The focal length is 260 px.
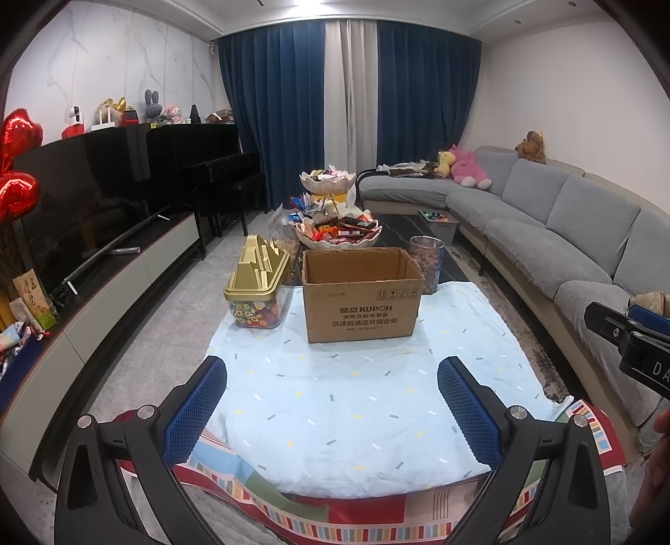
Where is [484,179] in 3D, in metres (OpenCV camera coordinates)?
(1.478, -1.024, 2.030)

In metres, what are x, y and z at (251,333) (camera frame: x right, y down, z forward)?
(-0.189, 0.114, 0.572)

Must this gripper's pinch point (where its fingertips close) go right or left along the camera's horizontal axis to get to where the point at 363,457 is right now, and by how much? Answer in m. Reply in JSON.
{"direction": "right", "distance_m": 0.048}

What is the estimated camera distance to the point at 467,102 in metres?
2.15

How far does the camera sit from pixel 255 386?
1.473 feet

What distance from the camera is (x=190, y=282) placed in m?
1.58

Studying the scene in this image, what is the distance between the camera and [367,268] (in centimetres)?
61.6

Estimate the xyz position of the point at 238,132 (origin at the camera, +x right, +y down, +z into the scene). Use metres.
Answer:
(-1.099, -1.775, 2.486)

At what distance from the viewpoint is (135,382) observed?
2.827 feet

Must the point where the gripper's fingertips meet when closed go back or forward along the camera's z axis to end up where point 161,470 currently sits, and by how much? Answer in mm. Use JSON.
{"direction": "back", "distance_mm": 89}

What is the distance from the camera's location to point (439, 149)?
249.8 cm

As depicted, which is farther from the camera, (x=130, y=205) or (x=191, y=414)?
(x=130, y=205)

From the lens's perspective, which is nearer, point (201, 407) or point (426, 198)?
point (201, 407)

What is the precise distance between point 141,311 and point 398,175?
2.30m

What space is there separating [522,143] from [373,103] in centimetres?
162.4

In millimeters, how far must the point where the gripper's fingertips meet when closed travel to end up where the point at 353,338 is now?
425

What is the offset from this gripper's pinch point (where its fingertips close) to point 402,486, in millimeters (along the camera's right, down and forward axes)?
(102, 258, 149)

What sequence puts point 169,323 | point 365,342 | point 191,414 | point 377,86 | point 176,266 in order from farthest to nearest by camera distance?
1. point 377,86
2. point 176,266
3. point 169,323
4. point 365,342
5. point 191,414

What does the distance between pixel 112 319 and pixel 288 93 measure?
2.63 meters

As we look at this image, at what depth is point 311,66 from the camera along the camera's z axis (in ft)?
6.67

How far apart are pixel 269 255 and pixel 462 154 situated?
2.72m

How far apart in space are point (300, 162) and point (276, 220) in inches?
82.64

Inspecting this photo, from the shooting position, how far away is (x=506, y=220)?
125.1 centimetres

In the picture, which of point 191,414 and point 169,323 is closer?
point 191,414

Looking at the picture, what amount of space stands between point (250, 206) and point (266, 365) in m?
2.33

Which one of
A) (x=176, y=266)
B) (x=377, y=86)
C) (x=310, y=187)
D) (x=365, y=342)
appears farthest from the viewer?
(x=377, y=86)

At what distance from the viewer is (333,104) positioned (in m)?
2.25
